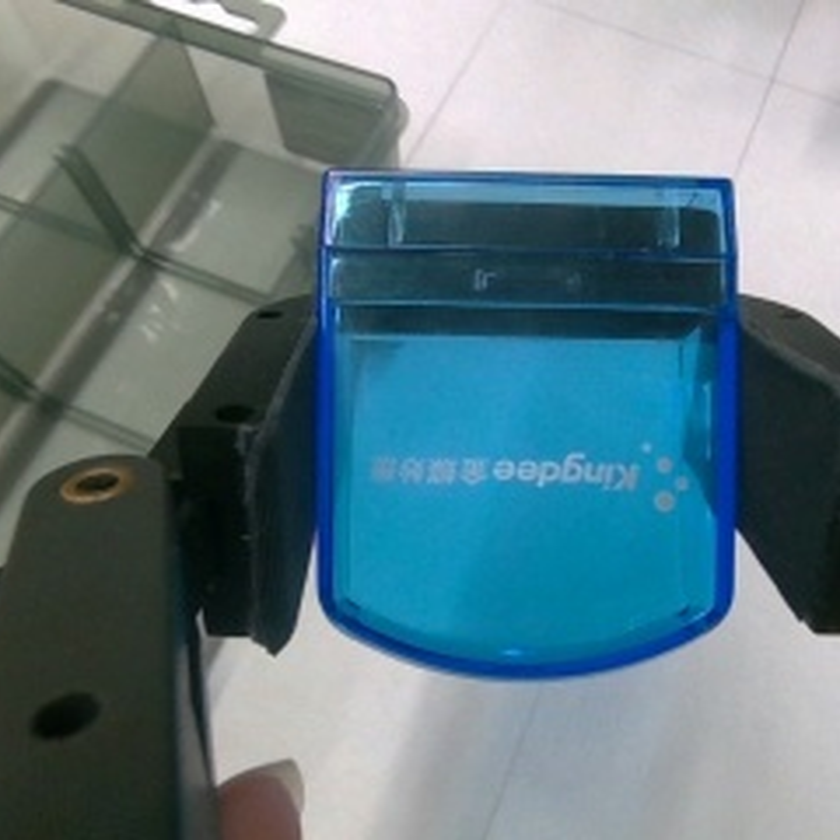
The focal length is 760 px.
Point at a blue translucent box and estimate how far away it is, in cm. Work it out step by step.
Pixel: (526, 292)
Edges: (528, 176), (528, 673)
Apparent span = 673 - 176 = 497 px
Real span ≈ 6.2 cm
Distance from the camera = focal length · real span / apparent span = 760 · 6.2 / 497 = 9.5 cm
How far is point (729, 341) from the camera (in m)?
0.097
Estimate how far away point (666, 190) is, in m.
0.098
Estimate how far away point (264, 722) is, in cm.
16.7
